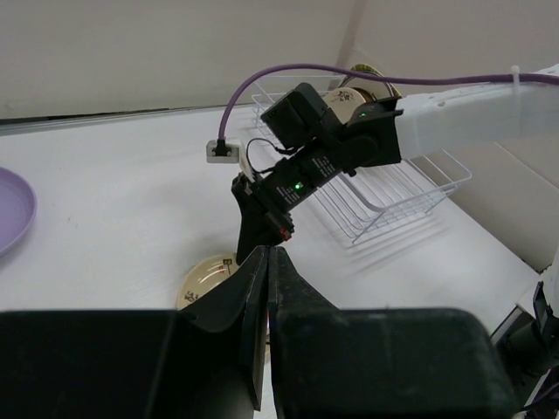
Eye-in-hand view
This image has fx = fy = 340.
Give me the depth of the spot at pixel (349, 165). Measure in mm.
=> 410 millimetres
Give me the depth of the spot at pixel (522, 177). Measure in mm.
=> 737 millimetres
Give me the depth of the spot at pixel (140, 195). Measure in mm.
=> 559 millimetres
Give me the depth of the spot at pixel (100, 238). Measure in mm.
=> 483 millimetres
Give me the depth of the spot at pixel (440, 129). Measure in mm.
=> 360 millimetres
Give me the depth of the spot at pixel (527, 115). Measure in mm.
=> 325 millimetres
